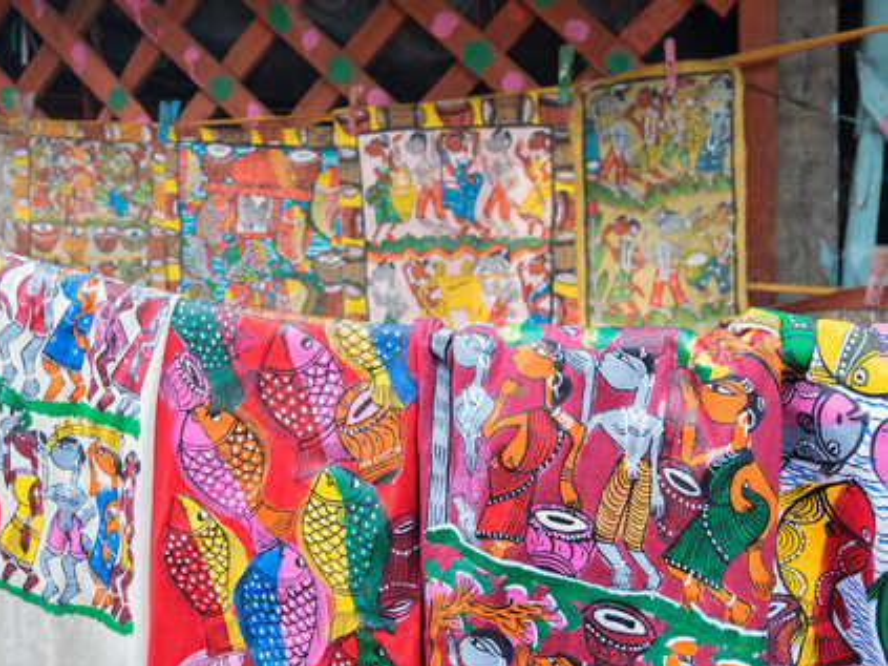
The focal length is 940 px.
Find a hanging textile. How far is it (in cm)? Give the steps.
Pixel: (664, 196)
Endpoints: (662, 322), (664, 70)
Apparent size = √((664 − 662)² + (322 − 70)²) = 252 px
True size ≈ 54.0 cm
Distance = focal length × true size ÷ apparent size = 940 × 54.0 ÷ 252 = 201.4 cm
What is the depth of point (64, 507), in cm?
131.1
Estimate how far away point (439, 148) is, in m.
2.205
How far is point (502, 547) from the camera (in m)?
1.077
